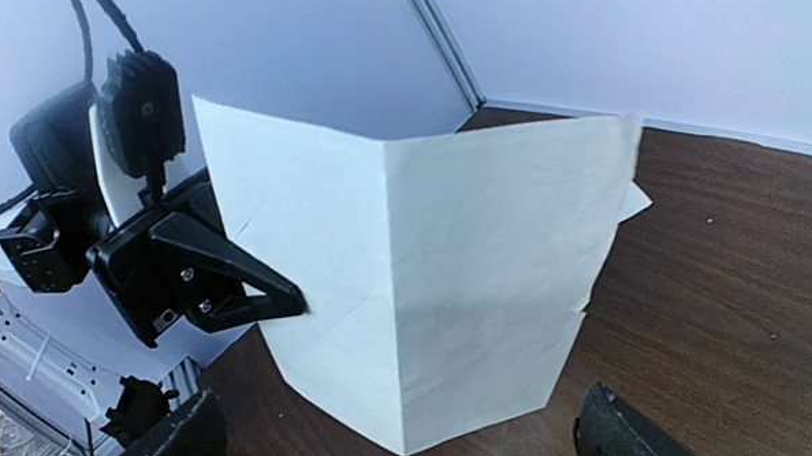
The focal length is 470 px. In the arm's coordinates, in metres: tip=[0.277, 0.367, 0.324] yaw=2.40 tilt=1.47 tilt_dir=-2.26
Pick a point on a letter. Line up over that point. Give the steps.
Letter: pixel (431, 287)
Where the gripper would land: below the picture
Gap right in the picture ~ 0.000 m
Gap up in the picture ~ 0.062 m
Picture right, in the arm's axes = (cos(yaw), sin(yaw)) = (cos(2.40), sin(2.40)) = (-0.737, 0.675)
Picture up, in the arm's axes = (-sin(yaw), cos(yaw)) = (-0.675, -0.737)
Move = gap right * picture right + gap up * picture up = 0.000 * (-0.737, 0.675) + 0.062 * (-0.675, -0.737) = (-0.042, -0.046) m
New position = tip + move = (0.277, 0.367) + (-0.042, -0.046) = (0.235, 0.321) m
Distance to move = sqrt((-0.042)**2 + (-0.046)**2) = 0.062 m
Lined up before moving (within 0.02 m)? 0.062 >= 0.02, so no
